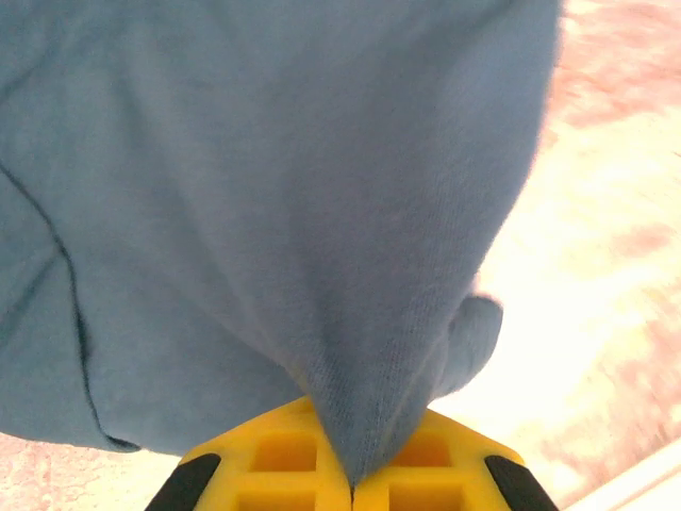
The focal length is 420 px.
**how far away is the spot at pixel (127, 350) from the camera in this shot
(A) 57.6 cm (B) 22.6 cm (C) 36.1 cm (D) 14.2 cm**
B

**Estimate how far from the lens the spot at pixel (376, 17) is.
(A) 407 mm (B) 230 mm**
B

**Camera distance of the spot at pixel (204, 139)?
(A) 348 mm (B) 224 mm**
B

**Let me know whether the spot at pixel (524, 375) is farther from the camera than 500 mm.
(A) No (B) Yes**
A

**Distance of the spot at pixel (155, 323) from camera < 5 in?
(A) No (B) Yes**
A

